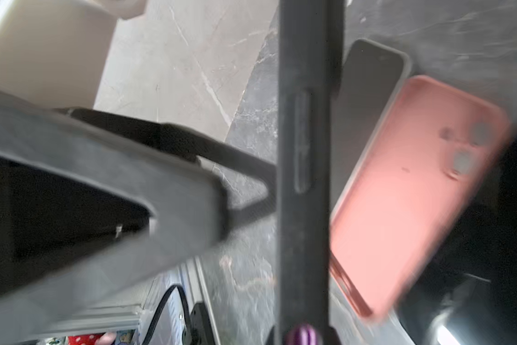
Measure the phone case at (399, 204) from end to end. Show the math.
Physical size ≈ 15.3 cm
Opposite edges: (346, 296), (465, 93)
Size in pixels = √((465 − 346)² + (296 − 93)²) = 235 px
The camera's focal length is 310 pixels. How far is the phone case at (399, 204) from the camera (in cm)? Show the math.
Depth = focal length × physical size / size in pixels = 310 × 15.3 / 235 = 20.2 cm
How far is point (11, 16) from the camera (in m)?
0.09
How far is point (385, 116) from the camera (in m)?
0.22
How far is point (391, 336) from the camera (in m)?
0.20
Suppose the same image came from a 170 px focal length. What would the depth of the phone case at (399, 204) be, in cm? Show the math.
Depth = focal length × physical size / size in pixels = 170 × 15.3 / 235 = 11.1 cm
